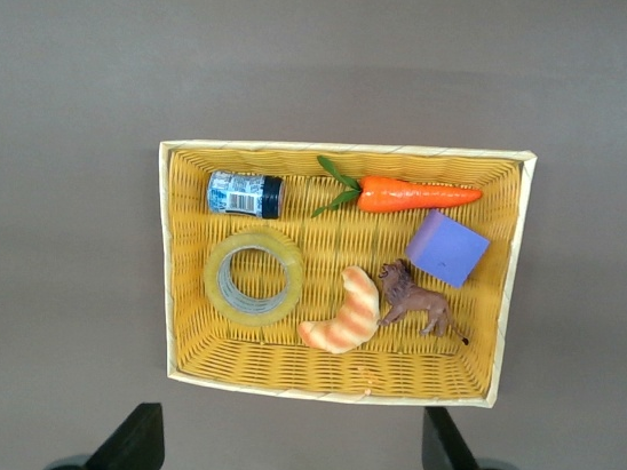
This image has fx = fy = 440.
The off-center distance of the croissant from the gripper centerline is 45 millimetres to the right.
The axial distance from the jaws to the carrot at <378, 193> is 335 millimetres.
Centering the tool tip on the carrot at <378, 193> calls for a sideways translation of 70 millimetres to the right.
